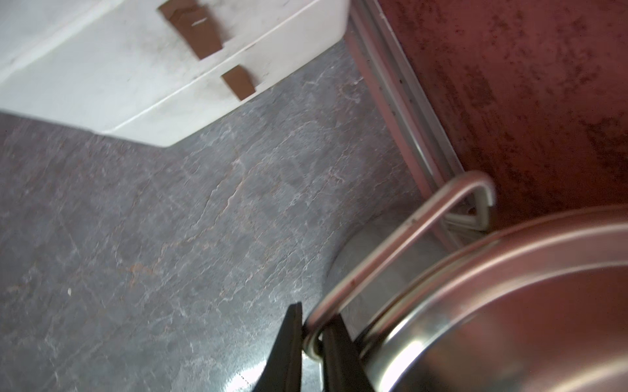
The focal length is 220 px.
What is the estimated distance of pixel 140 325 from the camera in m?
0.279

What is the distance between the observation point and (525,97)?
178 mm

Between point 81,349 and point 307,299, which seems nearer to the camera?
point 307,299

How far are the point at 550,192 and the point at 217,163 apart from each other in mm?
337

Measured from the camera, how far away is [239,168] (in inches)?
10.44

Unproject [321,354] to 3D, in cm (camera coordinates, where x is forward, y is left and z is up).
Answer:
(6.7, -0.3, -4.7)

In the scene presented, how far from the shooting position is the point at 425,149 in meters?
0.264

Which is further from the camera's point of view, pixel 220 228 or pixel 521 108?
pixel 220 228

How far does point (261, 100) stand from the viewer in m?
0.261

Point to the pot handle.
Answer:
(391, 251)

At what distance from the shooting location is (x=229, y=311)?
27.0cm

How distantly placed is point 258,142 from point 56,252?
0.295m

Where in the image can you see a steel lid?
[543, 299]

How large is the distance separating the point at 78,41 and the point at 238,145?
0.151 meters

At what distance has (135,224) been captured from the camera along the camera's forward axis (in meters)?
0.276

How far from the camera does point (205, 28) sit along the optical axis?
0.143 meters

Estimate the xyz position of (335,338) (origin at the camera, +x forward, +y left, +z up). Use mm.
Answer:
(72, -8, -45)

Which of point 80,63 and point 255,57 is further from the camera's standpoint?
point 255,57
